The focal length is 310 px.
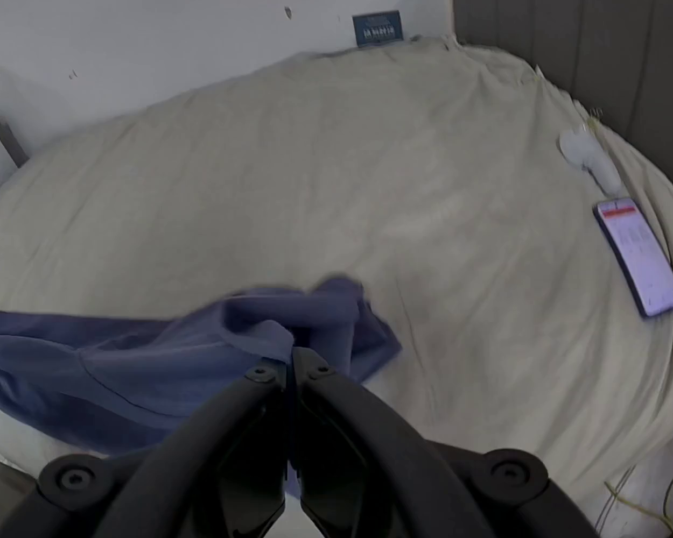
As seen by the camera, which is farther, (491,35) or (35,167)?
(35,167)

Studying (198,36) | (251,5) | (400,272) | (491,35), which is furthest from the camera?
(198,36)

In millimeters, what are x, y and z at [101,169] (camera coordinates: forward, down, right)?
(576, -231, -581)

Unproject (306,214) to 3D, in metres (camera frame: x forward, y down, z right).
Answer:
(0.378, -0.068, -0.038)

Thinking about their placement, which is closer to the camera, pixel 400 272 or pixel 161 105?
pixel 400 272

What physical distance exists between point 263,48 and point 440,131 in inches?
33.37

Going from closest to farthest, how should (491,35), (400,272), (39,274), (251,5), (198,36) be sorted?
(400,272)
(39,274)
(491,35)
(251,5)
(198,36)

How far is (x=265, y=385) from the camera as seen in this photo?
85mm

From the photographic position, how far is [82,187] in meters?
0.538

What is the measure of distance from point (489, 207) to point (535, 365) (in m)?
0.190

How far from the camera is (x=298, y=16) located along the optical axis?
0.810m

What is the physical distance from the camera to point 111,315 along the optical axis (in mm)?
319

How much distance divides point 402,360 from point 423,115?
0.406 metres

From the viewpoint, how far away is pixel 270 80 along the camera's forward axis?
0.743 metres

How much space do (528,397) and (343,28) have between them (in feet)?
3.803

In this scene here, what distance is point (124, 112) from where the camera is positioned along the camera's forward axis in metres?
0.976

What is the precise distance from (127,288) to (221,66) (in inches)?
38.70

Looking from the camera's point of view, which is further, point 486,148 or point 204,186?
point 204,186

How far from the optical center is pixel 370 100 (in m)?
0.536

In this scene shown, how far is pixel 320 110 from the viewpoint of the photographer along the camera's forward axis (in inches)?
21.43

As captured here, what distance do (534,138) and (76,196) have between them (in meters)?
0.926

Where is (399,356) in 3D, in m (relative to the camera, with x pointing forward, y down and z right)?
(0.262, 0.078, 0.056)

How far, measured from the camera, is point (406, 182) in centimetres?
38.3
